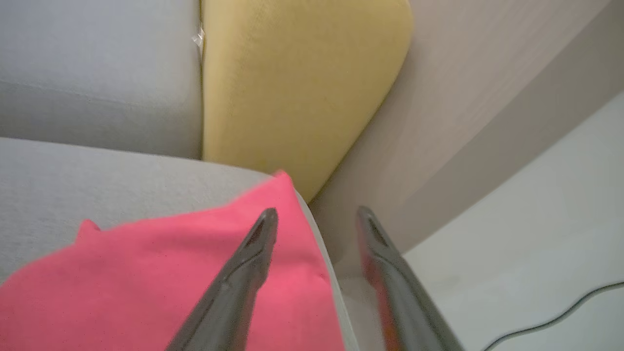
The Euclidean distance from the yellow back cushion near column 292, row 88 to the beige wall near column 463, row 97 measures 0.261 meters.
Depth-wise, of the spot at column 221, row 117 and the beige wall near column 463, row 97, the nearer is the beige wall near column 463, row 97.
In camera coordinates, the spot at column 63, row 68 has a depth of 0.371 meters.
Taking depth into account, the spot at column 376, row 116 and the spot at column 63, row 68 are 0.562 meters apart.
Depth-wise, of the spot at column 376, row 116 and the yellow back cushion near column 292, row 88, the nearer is the yellow back cushion near column 292, row 88.
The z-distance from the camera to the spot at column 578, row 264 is 0.364 meters.
